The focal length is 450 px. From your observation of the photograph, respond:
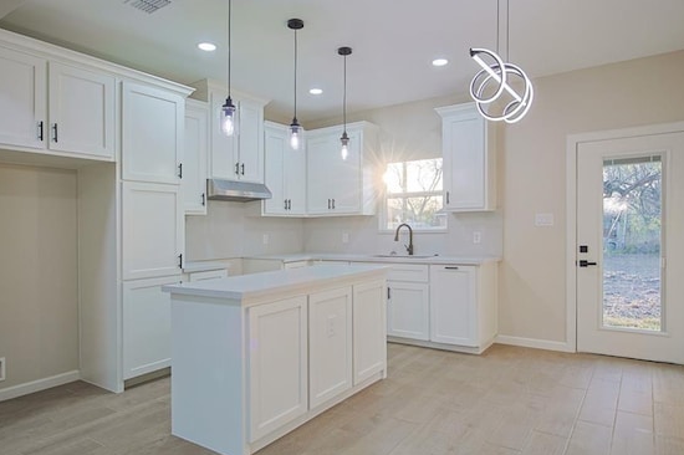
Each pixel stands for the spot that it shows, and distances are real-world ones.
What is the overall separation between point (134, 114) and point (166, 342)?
1.88 meters

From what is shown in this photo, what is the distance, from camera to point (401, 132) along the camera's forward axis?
544cm

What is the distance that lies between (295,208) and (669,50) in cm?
403

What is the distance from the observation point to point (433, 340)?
4.55 metres

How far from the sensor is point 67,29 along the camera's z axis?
3330mm

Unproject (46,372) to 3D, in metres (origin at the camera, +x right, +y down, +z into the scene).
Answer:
(-2.34, 1.15, 3.50)

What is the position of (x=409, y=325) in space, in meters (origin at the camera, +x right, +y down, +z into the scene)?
(0.71, 1.02, 4.71)

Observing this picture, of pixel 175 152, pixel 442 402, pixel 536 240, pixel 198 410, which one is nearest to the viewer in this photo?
pixel 198 410

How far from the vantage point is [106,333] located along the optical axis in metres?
3.47

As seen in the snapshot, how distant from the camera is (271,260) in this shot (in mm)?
5011

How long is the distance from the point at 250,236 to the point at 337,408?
2.81 metres

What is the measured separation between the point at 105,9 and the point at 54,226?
5.67 ft

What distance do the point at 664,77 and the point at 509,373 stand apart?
9.59 feet

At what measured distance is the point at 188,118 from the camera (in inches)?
168

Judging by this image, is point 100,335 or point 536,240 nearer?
point 100,335

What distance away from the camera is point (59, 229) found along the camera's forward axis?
11.8ft

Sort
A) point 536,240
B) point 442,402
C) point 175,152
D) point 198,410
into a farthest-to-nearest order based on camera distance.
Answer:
1. point 536,240
2. point 175,152
3. point 442,402
4. point 198,410

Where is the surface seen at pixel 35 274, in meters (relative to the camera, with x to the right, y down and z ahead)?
(-2.39, 0.36, 3.45)

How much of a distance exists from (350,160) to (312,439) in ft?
11.6

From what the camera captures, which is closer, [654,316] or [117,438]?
[117,438]

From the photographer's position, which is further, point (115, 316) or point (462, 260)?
point (462, 260)

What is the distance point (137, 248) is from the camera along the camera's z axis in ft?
11.5

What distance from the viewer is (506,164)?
186 inches
